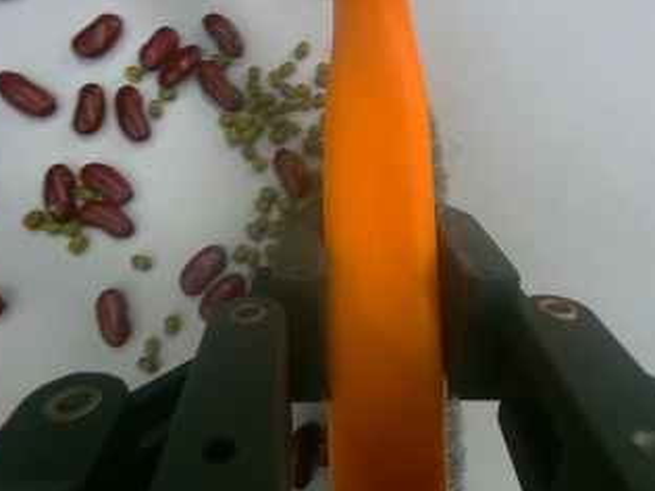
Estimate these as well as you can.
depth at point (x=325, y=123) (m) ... 0.08
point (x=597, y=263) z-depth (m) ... 0.16
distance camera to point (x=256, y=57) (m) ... 0.14
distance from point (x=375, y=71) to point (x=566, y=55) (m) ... 0.13
